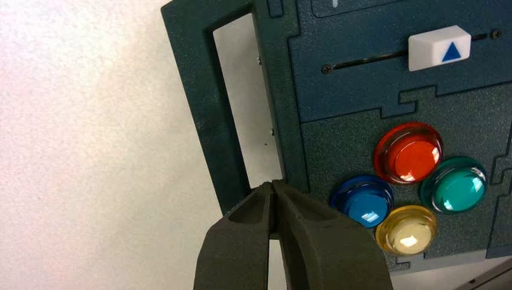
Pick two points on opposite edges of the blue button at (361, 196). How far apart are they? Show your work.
True size ≈ 2.7 cm
Edge pixels: (340, 183), (388, 212)
Apparent size = √((388 - 340)² + (212 - 183)²) = 56 px
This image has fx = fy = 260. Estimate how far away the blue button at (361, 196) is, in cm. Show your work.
Depth = focal length · true size / apparent size = 260 · 2.7 / 56 = 12.5 cm
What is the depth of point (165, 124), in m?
0.207
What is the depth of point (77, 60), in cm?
18.5
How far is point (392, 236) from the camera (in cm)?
13.4
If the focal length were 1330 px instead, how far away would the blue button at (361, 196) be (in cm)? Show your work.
Depth = focal length · true size / apparent size = 1330 · 2.7 / 56 = 64.1 cm
